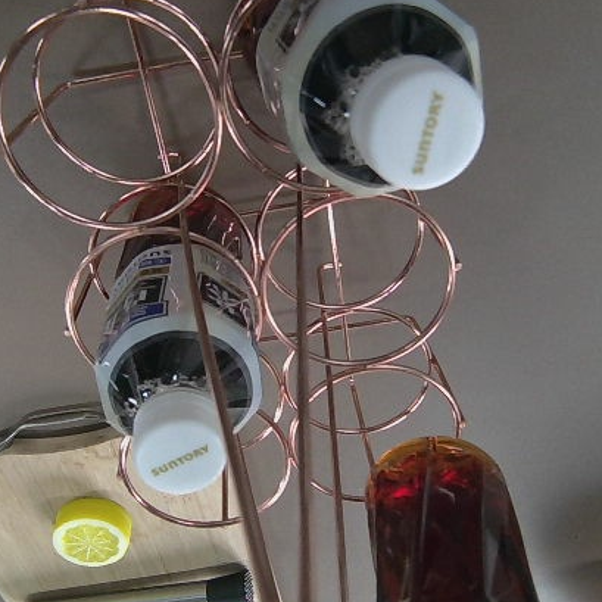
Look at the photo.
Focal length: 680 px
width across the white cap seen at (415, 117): 3 cm
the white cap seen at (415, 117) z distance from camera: 17 cm
